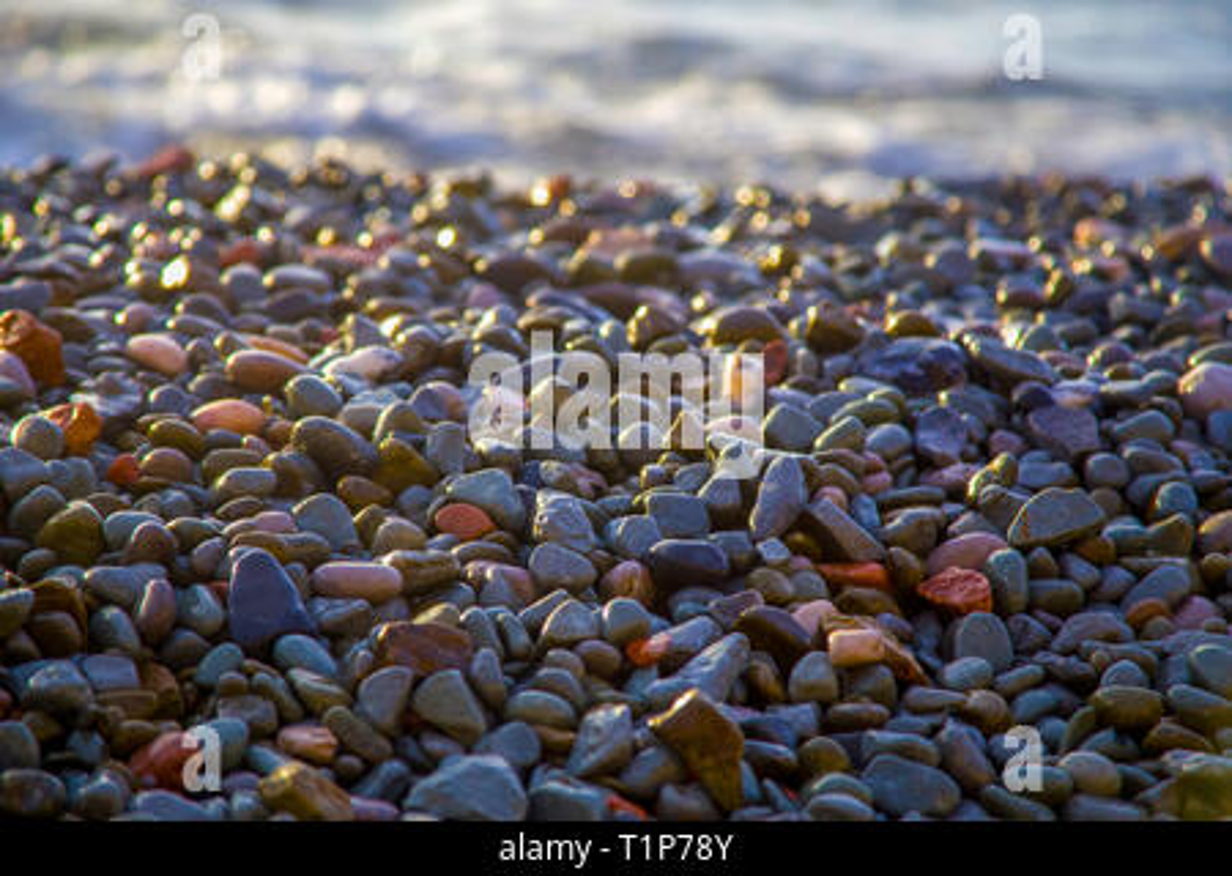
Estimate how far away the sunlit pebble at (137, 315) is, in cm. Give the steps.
Edge pixels: (115, 317), (154, 317)
Physical size ≈ 10.8 cm
Apparent size = 154 - 115 = 39 px
Focal length ≈ 1210 px
Distance = focal length · physical size / apparent size = 1210 · 10.8 / 39 = 335.1 cm
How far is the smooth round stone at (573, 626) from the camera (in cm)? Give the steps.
Edge pixels: (539, 630), (599, 630)
Physical size ≈ 10.8 cm
Apparent size = 599 - 539 = 60 px
Distance = focal length · physical size / apparent size = 1210 · 10.8 / 60 = 217.8 cm
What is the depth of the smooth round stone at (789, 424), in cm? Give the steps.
Edge pixels: (764, 427), (821, 427)
Physical size ≈ 13.5 cm
Apparent size = 821 - 764 = 57 px
Distance = focal length · physical size / apparent size = 1210 · 13.5 / 57 = 286.6 cm
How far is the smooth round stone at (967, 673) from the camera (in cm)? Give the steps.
Edge pixels: (940, 678), (994, 669)
Physical size ≈ 10.1 cm
Apparent size = √((994 - 940)² + (678 - 669)²) = 55 px
Distance = focal length · physical size / apparent size = 1210 · 10.1 / 55 = 222.2 cm
